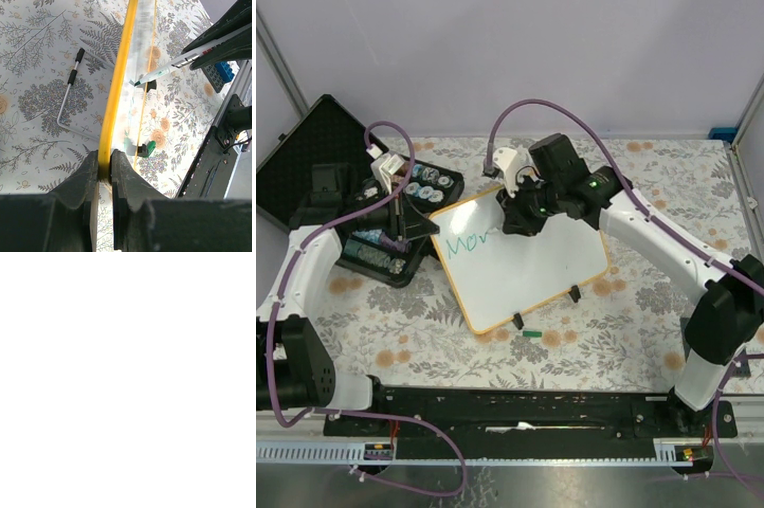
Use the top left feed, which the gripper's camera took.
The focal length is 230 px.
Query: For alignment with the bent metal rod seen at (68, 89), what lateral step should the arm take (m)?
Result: 0.069 left
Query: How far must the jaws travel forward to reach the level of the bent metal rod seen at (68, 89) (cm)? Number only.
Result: 20.8
